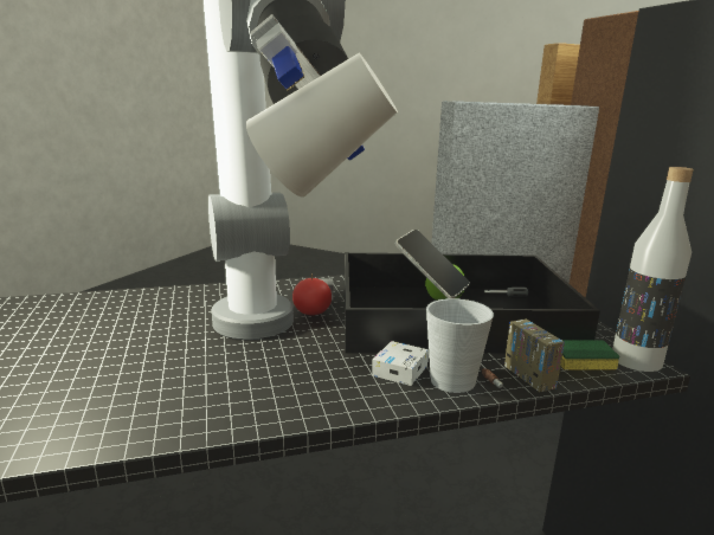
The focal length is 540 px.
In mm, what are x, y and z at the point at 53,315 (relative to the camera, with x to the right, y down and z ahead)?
(-523, 85, 958)

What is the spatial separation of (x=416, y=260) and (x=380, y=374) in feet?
0.897

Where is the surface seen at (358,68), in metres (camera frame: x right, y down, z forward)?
(0.002, -0.143, 0.396)

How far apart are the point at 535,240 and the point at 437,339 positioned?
163.0 centimetres

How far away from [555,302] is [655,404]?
0.444 meters

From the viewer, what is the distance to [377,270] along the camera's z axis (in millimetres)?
1105

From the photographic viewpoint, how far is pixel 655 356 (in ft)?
2.575

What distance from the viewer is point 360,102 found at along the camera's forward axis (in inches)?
15.64

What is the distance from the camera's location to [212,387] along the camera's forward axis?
0.736 metres

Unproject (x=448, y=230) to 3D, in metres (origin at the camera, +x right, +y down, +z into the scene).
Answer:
(0.357, -0.143, 2.078)

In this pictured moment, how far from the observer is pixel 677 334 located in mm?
1114

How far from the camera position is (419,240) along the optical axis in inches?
39.61

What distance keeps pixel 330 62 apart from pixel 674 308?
620 mm

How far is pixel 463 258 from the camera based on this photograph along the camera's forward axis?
43.37 inches

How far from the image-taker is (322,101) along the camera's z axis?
0.400 m

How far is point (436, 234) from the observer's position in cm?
216.0
